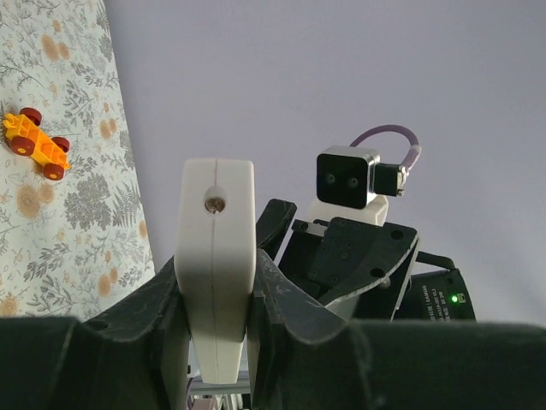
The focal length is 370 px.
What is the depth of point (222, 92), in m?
0.817
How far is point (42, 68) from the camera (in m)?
0.561
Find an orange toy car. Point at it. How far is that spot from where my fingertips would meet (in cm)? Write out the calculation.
Where the fingertips would meet: at (223, 255), depth: about 14.9 cm
Orange toy car: at (31, 143), depth: about 46.7 cm
Ahead = object depth - fingertip depth = 46.7 - 14.9 = 31.8 cm
Right of the fingertips: about -25.0 cm
Down from the fingertips: about -10.3 cm
Total distance = sqrt(ahead^2 + right^2 + down^2) = sqrt(31.8^2 + (-25.0)^2 + (-10.3)^2) = 41.7 cm
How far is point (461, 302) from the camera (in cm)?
26.6
